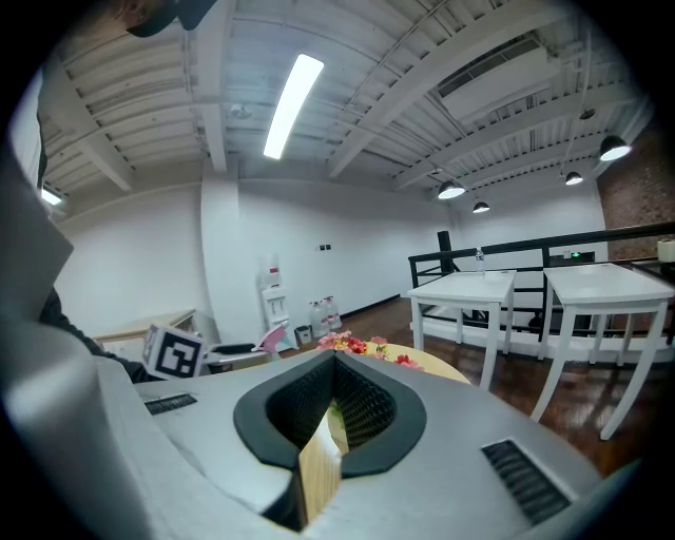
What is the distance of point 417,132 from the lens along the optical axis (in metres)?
2.15

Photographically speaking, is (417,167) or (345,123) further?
(417,167)

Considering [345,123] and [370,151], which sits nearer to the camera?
[345,123]

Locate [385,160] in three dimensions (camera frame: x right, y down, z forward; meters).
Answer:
(1.054, -2.390, 3.034)

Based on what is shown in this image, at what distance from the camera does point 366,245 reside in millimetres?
3435

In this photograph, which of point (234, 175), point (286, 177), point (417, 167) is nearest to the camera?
point (234, 175)

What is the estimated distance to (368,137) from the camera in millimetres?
1910

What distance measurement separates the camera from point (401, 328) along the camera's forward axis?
89.41 inches

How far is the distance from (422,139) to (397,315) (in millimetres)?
3437

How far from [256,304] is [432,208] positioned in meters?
5.81

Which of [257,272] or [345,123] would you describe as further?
[257,272]

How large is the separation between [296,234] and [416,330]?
235.7 cm

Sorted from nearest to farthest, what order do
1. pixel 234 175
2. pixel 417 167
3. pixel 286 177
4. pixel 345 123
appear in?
pixel 345 123
pixel 234 175
pixel 286 177
pixel 417 167

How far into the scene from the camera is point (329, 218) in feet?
9.93

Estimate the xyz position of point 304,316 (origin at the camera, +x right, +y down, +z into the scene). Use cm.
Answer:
(-59.5, 85.3, 275.2)

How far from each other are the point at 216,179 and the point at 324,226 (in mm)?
2022

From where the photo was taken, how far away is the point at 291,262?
2.67m

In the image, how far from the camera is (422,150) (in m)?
2.67

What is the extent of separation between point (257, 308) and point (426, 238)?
4.81m

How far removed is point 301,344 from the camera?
2.35 m

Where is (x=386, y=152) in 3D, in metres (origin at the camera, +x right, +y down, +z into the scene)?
(0.999, -2.389, 2.750)

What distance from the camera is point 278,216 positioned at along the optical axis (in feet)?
8.45

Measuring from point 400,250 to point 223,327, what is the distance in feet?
13.37
